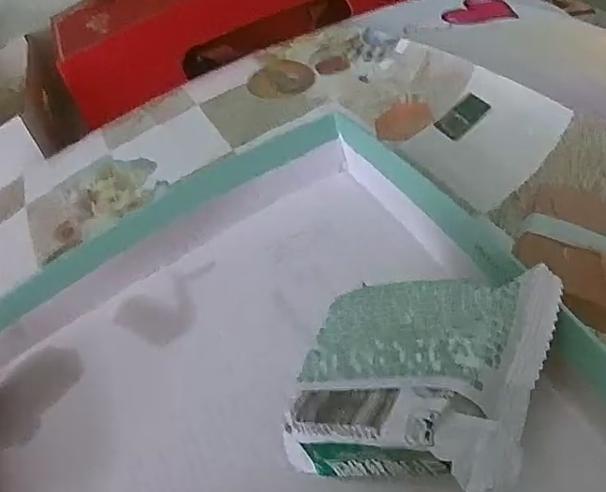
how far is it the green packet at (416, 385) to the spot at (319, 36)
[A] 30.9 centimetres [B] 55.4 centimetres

A

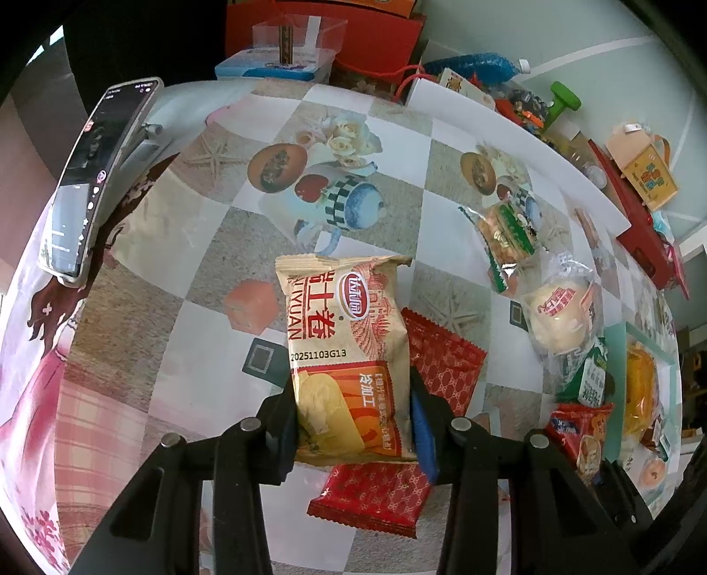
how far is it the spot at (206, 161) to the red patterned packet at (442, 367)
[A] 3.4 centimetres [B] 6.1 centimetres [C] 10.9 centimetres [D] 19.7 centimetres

D

